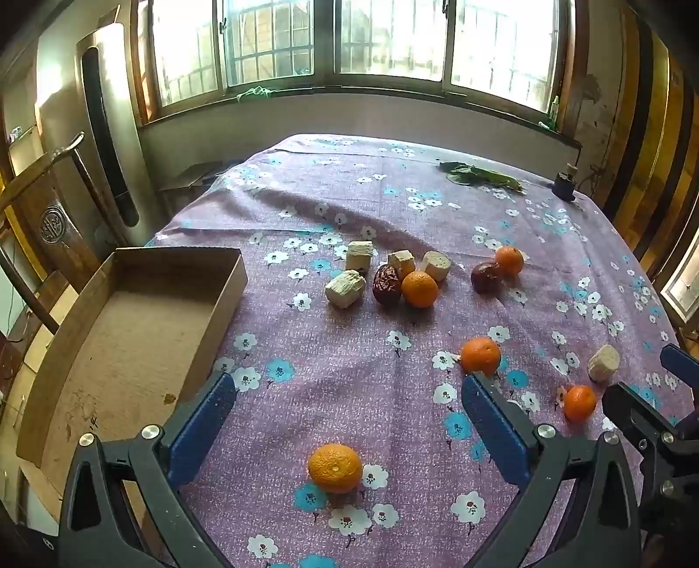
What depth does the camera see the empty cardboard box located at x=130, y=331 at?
206 mm
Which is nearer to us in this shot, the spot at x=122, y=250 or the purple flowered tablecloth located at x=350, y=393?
the purple flowered tablecloth located at x=350, y=393
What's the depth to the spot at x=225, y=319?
214 mm
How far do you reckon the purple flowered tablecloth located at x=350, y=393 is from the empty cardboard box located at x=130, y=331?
228 mm
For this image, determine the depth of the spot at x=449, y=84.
951 mm
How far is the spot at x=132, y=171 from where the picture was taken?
1184 mm
